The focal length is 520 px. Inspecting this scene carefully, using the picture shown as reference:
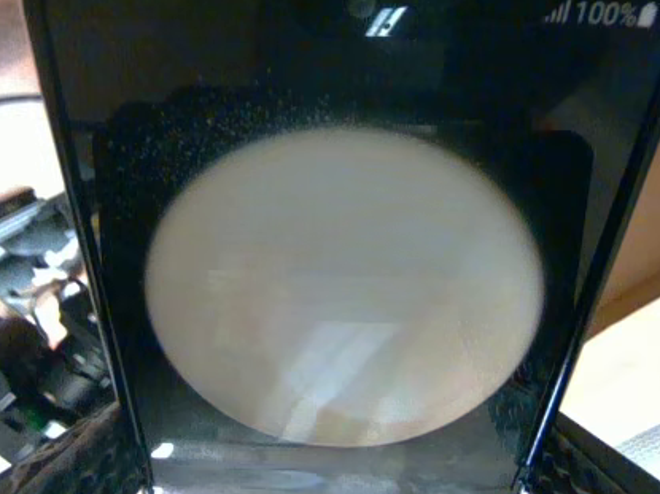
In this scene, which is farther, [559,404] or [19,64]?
[19,64]

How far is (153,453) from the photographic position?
9.3 cm

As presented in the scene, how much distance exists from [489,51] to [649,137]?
0.023 metres

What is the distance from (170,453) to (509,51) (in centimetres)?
8.4

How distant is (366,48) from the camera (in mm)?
60

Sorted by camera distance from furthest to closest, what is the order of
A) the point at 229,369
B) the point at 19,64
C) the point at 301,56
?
the point at 19,64, the point at 229,369, the point at 301,56

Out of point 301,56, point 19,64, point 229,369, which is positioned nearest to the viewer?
point 301,56

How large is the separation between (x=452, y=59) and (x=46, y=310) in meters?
0.551

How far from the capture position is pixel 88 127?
6.6cm

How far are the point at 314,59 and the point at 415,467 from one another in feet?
0.234

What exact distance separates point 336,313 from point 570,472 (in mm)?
45

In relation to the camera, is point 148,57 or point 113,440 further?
point 113,440

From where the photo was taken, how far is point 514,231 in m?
0.070

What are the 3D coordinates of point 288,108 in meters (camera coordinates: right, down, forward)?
(-0.005, -0.017, 0.064)

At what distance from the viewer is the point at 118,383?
0.086 m

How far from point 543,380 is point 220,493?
0.204 ft

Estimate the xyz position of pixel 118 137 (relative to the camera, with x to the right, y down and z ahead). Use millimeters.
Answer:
(-27, -14, 67)

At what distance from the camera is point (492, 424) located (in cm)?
8.6

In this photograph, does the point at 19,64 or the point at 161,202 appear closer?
the point at 161,202

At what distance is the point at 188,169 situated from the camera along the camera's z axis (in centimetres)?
6.8

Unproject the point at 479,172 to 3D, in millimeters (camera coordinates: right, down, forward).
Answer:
(19, -10, 67)

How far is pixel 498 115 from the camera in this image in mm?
63

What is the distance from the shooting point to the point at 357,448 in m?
0.091
